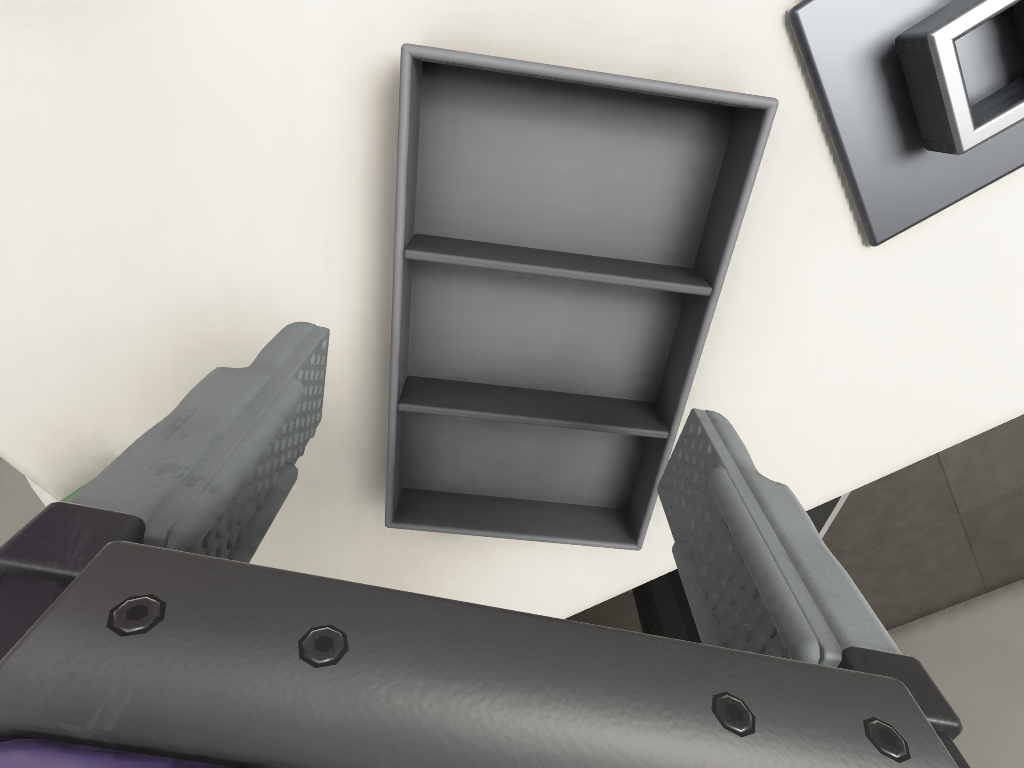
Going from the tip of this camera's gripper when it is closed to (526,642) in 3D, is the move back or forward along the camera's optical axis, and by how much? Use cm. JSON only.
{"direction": "back", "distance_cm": 9.1}

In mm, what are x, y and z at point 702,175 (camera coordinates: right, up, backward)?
(60, 66, -180)

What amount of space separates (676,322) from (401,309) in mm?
96

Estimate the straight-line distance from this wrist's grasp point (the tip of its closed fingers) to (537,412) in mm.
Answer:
46

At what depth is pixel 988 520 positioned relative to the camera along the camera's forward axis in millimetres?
1316

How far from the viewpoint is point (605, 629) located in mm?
67

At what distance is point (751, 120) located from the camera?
0.527 ft

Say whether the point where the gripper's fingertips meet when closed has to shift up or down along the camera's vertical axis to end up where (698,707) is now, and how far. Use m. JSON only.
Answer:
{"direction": "down", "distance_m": 0.026}

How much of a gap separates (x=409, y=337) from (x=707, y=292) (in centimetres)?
10.1

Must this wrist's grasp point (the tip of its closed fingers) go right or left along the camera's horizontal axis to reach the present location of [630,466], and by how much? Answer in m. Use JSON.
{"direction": "right", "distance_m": 0.050}

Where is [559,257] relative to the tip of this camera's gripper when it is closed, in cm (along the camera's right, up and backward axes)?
(1.7, 4.8, -2.9)

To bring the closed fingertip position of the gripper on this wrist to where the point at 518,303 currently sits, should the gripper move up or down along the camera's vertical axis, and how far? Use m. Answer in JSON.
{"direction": "up", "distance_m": 0.036}

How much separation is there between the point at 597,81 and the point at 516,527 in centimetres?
15.5

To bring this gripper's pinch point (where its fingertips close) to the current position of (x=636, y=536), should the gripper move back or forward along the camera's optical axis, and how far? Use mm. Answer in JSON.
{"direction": "forward", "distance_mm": 69}

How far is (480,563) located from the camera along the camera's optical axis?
0.849 ft

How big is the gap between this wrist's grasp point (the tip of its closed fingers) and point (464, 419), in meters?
0.069

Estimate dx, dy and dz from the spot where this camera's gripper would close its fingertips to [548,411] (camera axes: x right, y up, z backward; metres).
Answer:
(0.015, -0.002, -0.047)

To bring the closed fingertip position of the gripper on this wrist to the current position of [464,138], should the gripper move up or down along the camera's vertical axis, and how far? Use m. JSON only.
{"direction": "up", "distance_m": 0.083}

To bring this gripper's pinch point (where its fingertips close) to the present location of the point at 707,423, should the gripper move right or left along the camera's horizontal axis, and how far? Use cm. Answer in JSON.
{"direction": "right", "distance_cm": 5.1}

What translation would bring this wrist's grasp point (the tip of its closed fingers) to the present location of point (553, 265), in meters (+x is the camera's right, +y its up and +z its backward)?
(0.015, 0.044, -0.020)
